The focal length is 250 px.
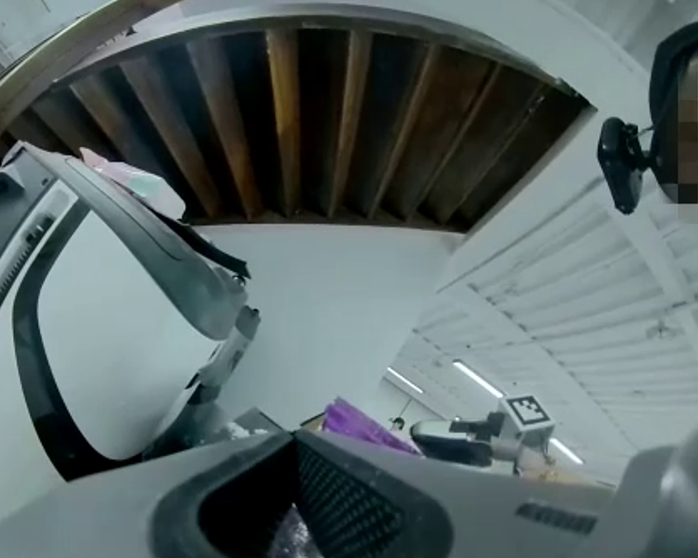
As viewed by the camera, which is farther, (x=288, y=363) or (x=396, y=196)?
(x=396, y=196)

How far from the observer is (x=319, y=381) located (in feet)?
5.133

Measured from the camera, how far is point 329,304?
1679mm

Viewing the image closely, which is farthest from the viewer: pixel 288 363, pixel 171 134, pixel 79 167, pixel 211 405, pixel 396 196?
pixel 396 196

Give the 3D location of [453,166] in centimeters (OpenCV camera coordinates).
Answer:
(63.0, -66.6, 145.9)

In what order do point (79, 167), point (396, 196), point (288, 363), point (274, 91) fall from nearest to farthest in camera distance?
point (79, 167) → point (274, 91) → point (288, 363) → point (396, 196)

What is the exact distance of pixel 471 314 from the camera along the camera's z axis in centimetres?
292.3

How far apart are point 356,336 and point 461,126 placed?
4.365 feet

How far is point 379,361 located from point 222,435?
1.479 m

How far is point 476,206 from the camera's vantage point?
1.783 metres

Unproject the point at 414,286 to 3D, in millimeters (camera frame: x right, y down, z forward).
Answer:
(477, 50, 1851)

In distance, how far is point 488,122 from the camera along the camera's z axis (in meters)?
1.134

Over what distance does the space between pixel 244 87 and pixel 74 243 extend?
3.294 feet

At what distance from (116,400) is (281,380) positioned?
1.355 meters

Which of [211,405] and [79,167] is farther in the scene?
[211,405]

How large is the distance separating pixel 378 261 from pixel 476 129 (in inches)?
39.41

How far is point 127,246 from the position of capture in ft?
0.914

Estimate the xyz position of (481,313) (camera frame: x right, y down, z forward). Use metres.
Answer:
(1.508, 0.355, 2.787)

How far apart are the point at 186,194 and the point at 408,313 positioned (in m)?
1.727

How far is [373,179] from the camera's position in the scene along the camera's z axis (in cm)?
146.8

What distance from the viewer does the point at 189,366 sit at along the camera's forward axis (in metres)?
0.386

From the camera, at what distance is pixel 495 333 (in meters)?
2.905

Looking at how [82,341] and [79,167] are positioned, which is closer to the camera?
[82,341]
